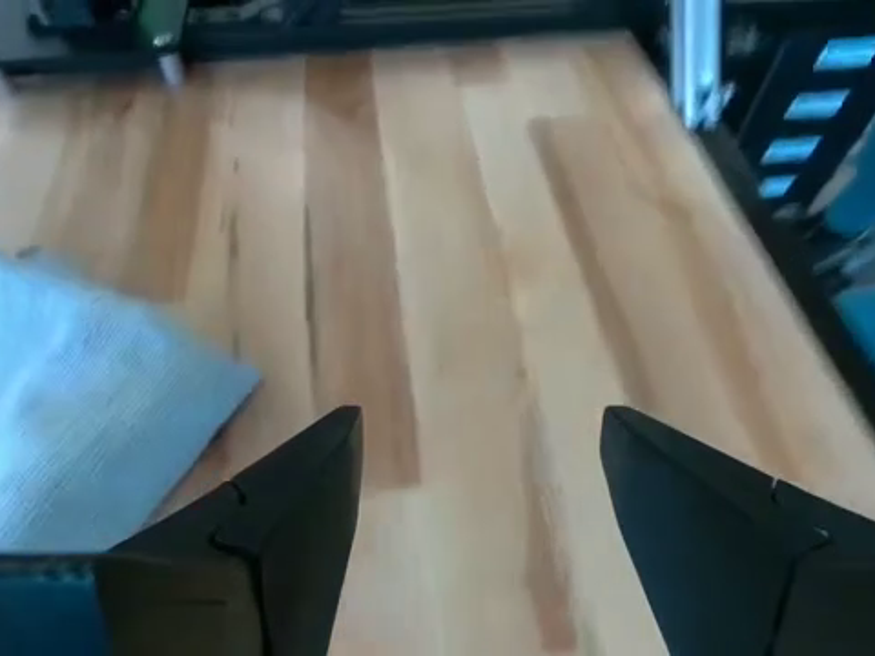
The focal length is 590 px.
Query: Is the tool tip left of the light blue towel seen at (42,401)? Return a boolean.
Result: false
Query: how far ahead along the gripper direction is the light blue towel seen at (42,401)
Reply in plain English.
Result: Ignoring sideways offset, the light blue towel seen at (42,401) is ahead of the fingertips along the approach axis by 0.103 m.
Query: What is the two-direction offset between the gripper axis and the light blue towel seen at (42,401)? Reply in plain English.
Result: To line the gripper up with the light blue towel seen at (42,401) in its own frame, it should move 0.161 m to the left and 0.045 m down.
